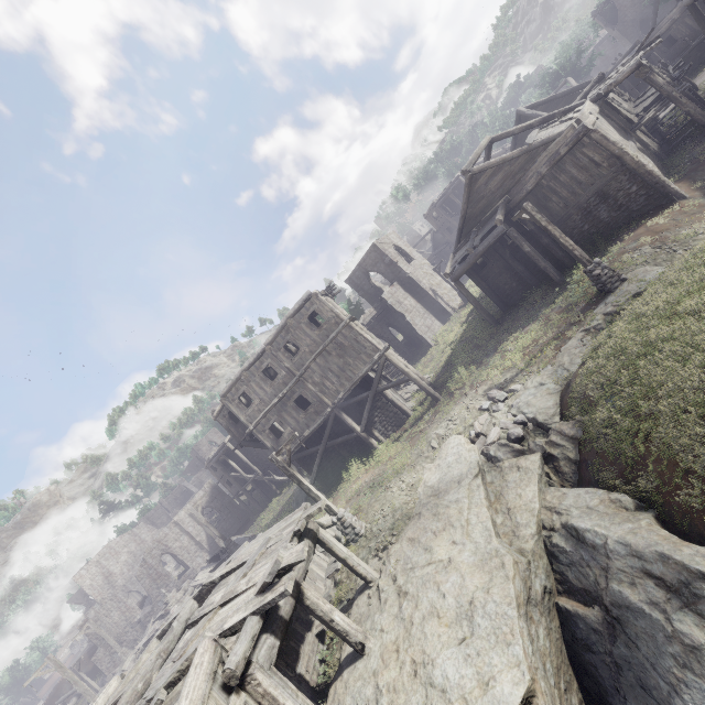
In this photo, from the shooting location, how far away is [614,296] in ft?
44.4

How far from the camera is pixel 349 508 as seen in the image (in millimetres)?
17688

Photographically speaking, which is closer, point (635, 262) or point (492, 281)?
point (635, 262)

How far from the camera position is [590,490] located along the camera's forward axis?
8.52 metres

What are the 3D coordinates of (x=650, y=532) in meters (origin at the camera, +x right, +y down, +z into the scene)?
(5.45, 3.30, 6.45)

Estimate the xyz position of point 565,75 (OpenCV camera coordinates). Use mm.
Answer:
(27457, -35686, 45406)

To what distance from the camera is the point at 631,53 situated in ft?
105

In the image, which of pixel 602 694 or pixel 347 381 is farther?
pixel 347 381

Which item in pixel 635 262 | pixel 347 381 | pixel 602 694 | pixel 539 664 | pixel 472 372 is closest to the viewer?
pixel 539 664

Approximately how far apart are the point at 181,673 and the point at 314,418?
15.9 metres

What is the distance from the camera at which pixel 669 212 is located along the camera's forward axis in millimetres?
15875

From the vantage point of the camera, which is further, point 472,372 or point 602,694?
point 472,372

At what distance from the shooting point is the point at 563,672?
688 centimetres

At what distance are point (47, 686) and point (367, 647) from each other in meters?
118

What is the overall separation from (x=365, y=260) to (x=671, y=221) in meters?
26.6

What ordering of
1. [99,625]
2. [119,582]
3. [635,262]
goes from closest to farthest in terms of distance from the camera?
1. [635,262]
2. [99,625]
3. [119,582]

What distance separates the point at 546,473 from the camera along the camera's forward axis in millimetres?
10719

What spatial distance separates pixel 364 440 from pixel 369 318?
1742cm

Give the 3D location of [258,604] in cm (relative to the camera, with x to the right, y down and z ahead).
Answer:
(-181, 483, 677)

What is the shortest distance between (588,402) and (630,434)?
212 centimetres

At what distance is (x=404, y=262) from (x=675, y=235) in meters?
25.4

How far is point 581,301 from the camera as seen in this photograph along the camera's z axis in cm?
1521

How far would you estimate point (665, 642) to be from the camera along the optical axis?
5645 millimetres
